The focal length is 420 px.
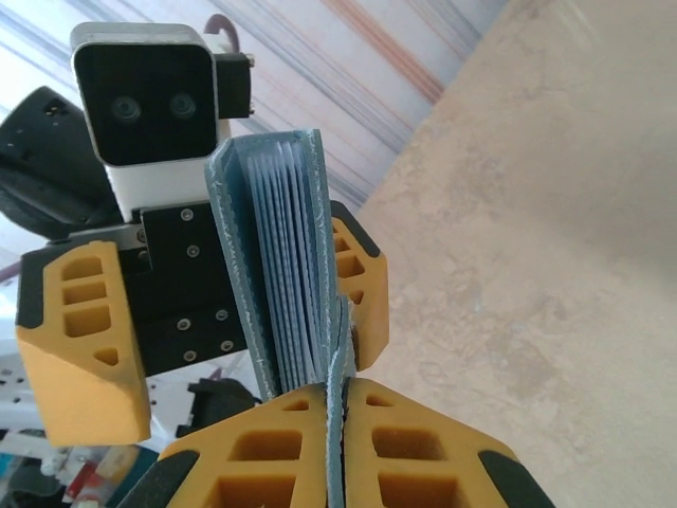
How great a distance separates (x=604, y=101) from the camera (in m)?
0.398

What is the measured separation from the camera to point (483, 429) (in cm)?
33.4

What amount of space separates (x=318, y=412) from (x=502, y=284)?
351mm

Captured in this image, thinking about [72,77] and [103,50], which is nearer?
[103,50]

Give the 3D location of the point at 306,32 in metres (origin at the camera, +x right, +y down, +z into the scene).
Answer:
(-0.046, -0.335, 0.634)

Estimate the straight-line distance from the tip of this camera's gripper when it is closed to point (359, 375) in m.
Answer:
0.411

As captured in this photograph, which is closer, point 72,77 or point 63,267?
point 63,267

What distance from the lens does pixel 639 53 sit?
0.392 m

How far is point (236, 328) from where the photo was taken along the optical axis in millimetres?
182

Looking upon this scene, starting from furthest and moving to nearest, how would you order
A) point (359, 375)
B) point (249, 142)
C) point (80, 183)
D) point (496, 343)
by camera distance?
point (359, 375) > point (496, 343) > point (80, 183) > point (249, 142)

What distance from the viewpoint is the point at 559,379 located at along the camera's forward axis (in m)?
0.306

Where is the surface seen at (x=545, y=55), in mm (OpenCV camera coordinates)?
(255, -238, 502)

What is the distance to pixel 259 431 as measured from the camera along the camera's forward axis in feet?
0.232

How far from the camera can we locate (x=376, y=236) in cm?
61.5

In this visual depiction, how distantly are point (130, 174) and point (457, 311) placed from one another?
1.118ft

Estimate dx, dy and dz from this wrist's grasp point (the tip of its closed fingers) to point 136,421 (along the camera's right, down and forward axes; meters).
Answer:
(-0.047, 0.006, 0.003)

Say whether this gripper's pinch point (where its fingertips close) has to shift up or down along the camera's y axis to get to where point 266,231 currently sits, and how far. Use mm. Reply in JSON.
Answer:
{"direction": "up", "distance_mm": 39}

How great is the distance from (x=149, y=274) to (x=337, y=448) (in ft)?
0.401

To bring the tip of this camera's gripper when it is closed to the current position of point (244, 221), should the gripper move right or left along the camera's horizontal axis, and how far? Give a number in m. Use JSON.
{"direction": "left", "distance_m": 0.024}

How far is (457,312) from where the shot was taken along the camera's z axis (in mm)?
416

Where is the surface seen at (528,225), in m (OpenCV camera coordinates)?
(0.184, -0.024, 0.398)

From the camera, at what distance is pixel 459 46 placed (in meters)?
0.705

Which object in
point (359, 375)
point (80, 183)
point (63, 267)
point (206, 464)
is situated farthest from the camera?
point (359, 375)

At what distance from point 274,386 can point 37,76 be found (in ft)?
2.127

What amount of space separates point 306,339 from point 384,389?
0.102 ft

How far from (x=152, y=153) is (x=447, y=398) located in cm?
32.7
